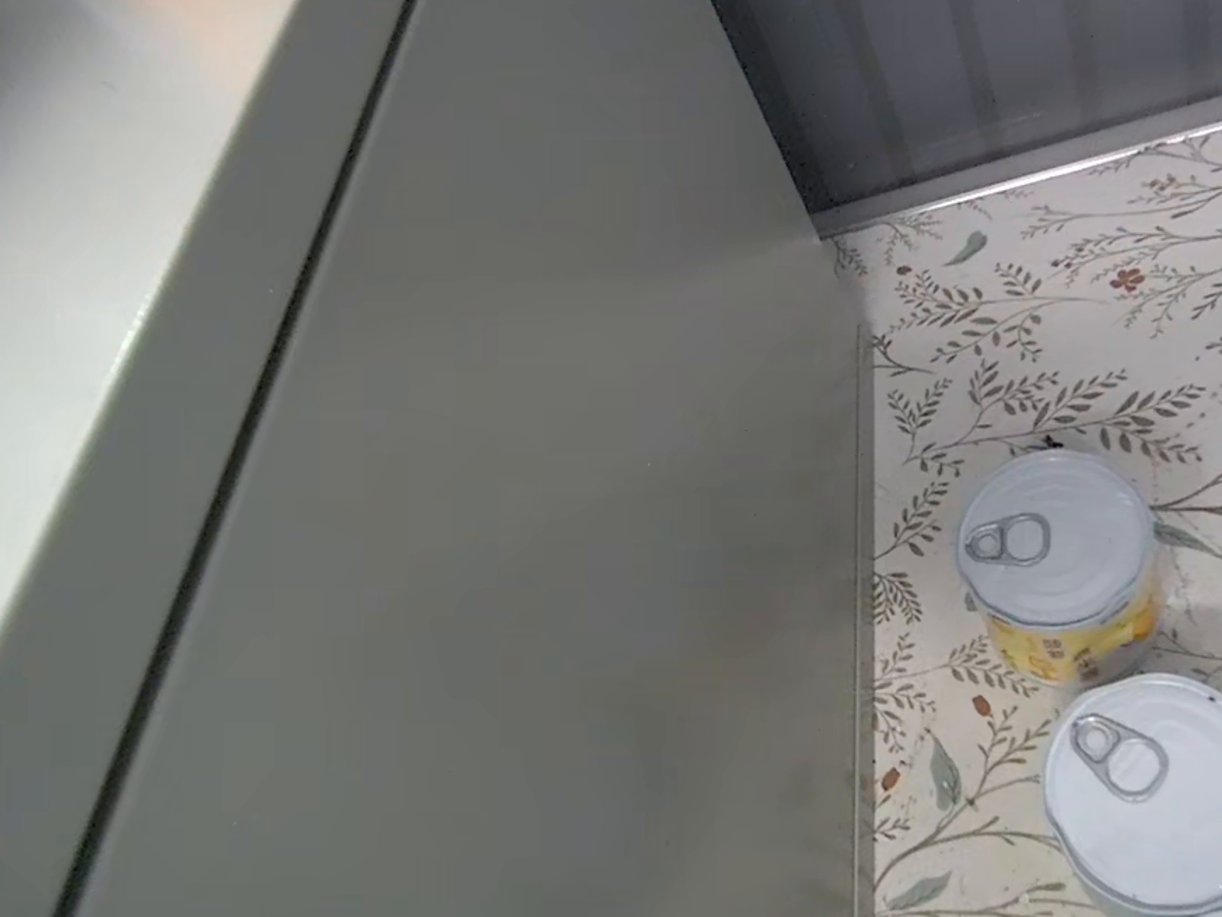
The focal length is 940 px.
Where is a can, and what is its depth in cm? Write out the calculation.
Pixel: (1061, 541)
Opposite edges: (961, 572), (1155, 562)
Apparent size = √((1155 − 961)² + (572 − 562)²) = 194 px
Physical size ≈ 7.2 cm
Depth = focal length × physical size ÷ apparent size = 940 × 7.2 ÷ 194 = 34.9 cm
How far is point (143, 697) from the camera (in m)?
0.128
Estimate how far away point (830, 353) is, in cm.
46.6
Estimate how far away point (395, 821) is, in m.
0.164
